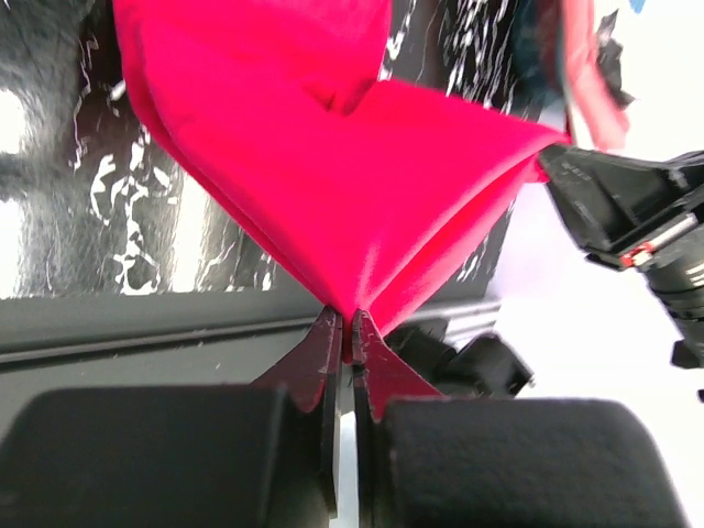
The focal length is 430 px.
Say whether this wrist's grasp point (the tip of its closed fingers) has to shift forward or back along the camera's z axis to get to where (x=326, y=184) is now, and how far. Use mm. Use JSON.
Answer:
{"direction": "forward", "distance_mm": 41}

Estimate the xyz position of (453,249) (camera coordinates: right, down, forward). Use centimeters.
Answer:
(4.7, -0.9, 20.1)

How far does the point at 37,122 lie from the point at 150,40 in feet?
0.233

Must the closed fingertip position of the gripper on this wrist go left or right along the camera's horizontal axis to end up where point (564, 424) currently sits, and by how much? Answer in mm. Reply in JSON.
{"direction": "right", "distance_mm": 18}

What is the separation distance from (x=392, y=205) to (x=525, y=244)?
0.642 meters

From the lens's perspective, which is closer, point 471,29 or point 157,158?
point 157,158

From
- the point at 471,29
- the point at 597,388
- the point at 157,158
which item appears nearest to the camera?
the point at 157,158

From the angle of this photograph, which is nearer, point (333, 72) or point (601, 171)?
point (601, 171)

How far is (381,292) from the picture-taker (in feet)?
0.510

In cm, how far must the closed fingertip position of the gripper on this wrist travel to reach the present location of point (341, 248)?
2.9

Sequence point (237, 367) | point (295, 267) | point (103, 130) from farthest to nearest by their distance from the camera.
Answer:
point (237, 367) > point (103, 130) > point (295, 267)

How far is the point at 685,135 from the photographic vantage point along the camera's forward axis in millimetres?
616

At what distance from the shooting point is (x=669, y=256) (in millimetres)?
267

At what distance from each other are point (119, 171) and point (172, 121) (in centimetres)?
6.9

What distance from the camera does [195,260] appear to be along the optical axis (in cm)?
30.6

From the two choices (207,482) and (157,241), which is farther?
(157,241)

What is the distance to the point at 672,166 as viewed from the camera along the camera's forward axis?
0.267 metres

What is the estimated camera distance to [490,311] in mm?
766

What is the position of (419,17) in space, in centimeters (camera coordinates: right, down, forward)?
(6.3, -23.9, 40.6)

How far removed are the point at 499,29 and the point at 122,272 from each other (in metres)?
0.502

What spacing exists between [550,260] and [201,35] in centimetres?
66.0

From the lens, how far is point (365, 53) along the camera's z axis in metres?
0.348

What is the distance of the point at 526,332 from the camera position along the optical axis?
2.522 feet

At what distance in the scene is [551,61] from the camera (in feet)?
1.735

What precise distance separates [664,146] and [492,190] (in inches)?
22.65

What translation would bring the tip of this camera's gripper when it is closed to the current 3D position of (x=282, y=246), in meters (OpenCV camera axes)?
(-0.025, -0.027, 0.013)

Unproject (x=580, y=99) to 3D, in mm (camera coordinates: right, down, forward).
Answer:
(267, -199, 500)
